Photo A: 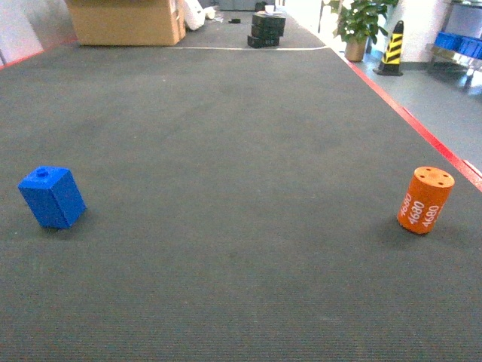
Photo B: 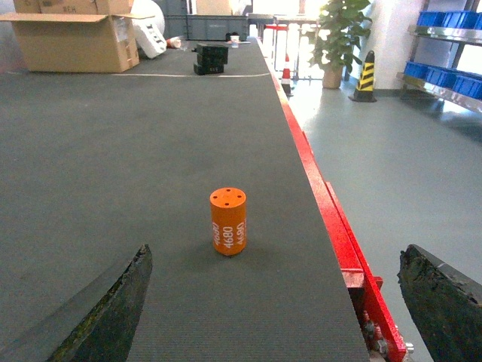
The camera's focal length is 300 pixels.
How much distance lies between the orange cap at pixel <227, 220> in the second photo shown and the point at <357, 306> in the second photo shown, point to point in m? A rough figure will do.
0.19
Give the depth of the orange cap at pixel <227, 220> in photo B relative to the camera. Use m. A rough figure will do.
0.36
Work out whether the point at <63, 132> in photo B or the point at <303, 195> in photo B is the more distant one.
point at <63, 132> in photo B
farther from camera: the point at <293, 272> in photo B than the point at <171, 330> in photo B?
Yep
